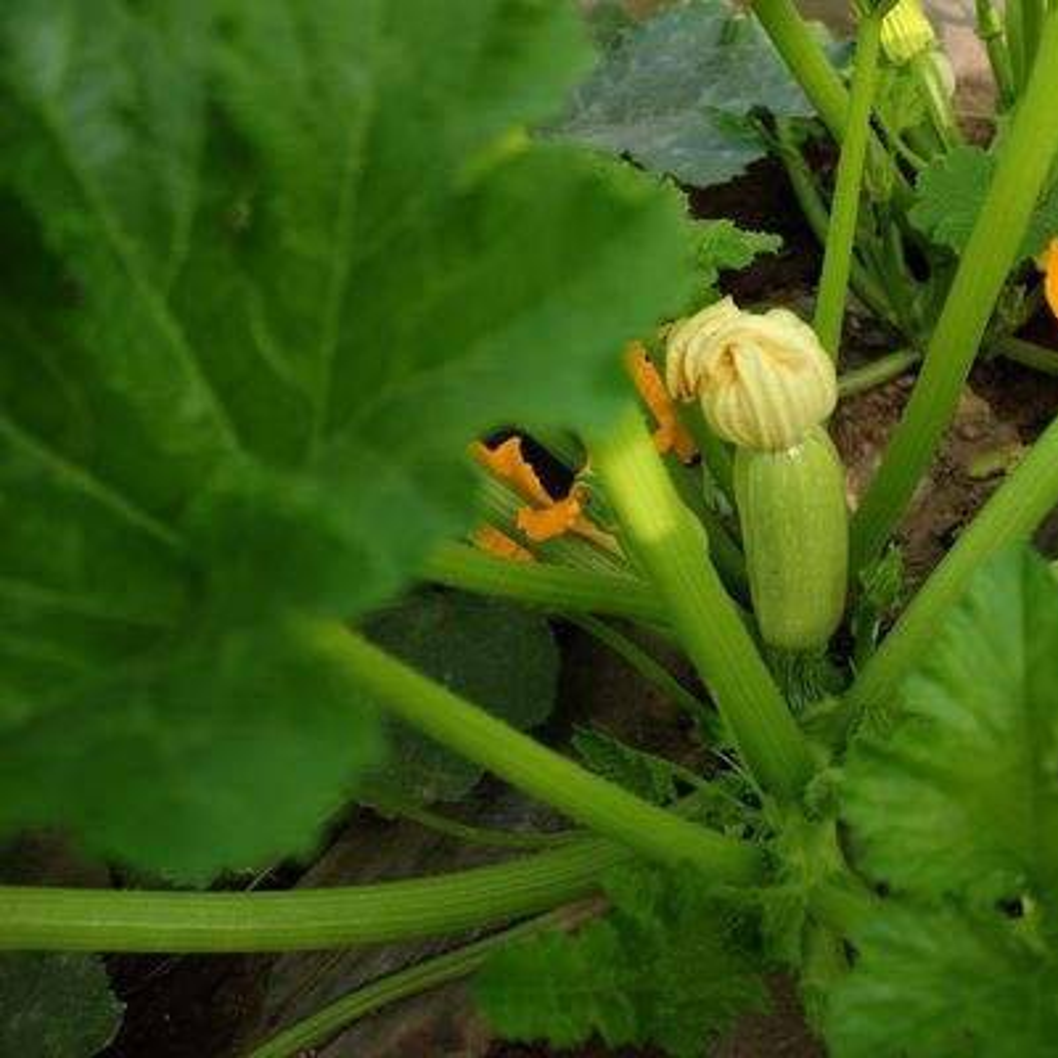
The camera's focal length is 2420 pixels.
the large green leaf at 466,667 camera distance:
45.7 inches
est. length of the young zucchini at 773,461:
5.9 inches
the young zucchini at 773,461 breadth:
1.7 inches
